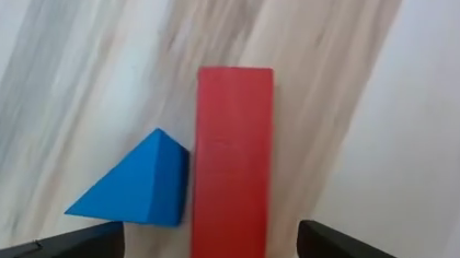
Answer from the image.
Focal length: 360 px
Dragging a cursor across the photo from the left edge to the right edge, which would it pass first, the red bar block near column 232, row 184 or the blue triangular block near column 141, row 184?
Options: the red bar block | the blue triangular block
the blue triangular block
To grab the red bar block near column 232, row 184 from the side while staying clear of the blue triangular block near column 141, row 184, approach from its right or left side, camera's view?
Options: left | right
right
